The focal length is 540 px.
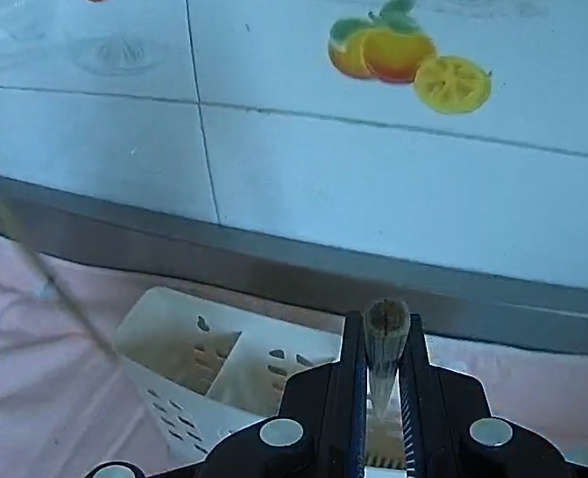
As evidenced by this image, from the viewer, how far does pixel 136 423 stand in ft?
1.40

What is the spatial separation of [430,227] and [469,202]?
3.6 centimetres

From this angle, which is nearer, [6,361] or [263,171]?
[263,171]

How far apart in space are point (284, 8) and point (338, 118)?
0.08 metres

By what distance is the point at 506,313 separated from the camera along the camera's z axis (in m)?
0.36

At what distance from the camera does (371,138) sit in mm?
339

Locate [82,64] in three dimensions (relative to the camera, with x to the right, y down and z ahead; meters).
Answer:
(-0.172, -0.133, 0.390)

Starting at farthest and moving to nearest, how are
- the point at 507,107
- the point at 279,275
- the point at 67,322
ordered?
the point at 67,322
the point at 279,275
the point at 507,107

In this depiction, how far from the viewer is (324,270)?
396mm

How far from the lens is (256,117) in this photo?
362 millimetres

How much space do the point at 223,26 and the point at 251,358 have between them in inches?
8.35

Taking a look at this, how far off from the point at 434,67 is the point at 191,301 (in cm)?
20.8

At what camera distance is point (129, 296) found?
1.554 ft

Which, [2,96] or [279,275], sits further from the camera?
[2,96]

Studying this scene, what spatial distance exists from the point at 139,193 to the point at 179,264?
0.07 meters

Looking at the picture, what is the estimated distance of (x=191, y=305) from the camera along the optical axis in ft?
1.13

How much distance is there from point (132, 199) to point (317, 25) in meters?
0.24

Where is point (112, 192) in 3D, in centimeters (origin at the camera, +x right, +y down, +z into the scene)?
(-16.6, -3.9, 47.0)

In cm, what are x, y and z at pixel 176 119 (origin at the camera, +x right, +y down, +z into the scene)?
(-8.9, -8.7, 38.9)

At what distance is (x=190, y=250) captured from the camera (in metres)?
0.44

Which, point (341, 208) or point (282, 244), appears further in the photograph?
point (282, 244)

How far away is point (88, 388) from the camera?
0.45m

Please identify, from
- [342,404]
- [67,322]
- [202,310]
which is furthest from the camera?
[67,322]
